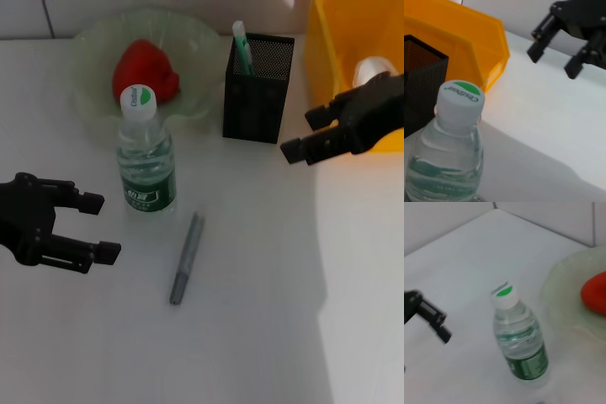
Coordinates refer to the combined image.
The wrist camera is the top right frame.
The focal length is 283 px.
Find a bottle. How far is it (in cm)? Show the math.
Pixel: (448, 160)
Endpoints: (416, 142), (482, 147)
Apparent span = √((482 − 416)² + (147 − 142)²) = 66 px
True span ≈ 4.8 cm
Distance = focal length × true span / apparent span = 283 × 4.8 / 66 = 20.6 cm
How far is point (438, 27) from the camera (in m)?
0.410
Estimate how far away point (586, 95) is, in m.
0.635
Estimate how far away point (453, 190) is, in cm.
21.0
